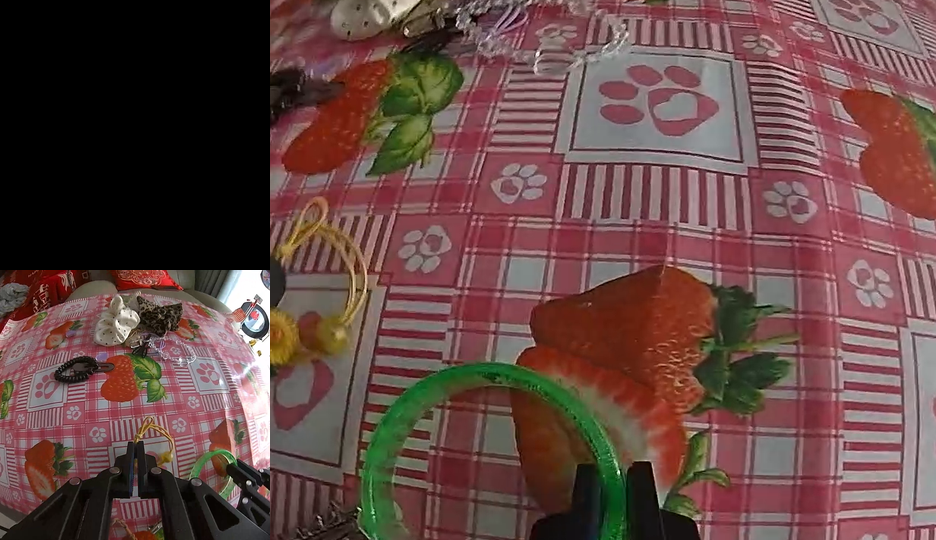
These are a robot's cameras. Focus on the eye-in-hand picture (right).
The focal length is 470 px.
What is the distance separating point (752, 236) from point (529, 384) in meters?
0.087

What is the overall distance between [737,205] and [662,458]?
0.089 meters

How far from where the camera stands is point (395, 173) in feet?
0.549

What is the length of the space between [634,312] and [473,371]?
5.0 centimetres

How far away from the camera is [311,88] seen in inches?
7.49

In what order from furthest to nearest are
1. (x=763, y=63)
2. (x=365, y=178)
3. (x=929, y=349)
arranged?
1. (x=763, y=63)
2. (x=365, y=178)
3. (x=929, y=349)

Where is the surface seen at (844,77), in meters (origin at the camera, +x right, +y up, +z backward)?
(0.115, 0.100, -0.193)

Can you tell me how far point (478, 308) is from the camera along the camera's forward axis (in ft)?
0.468

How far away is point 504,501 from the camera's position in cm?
11.7

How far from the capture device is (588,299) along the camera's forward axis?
0.143 meters

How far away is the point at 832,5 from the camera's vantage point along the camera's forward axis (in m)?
0.223

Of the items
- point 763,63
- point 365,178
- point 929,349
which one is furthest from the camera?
point 763,63

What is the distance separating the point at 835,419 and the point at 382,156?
0.625 feet

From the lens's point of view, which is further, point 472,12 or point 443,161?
point 472,12

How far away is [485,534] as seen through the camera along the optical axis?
11.3cm

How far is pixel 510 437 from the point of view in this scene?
0.412 feet

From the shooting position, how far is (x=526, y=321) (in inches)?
5.53

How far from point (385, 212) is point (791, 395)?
153 mm

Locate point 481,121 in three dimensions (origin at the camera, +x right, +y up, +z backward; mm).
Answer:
(-48, 61, -177)

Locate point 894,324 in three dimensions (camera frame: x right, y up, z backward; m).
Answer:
(0.100, -0.014, -0.138)

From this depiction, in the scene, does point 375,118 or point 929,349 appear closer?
point 929,349

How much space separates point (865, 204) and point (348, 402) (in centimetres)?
19.7
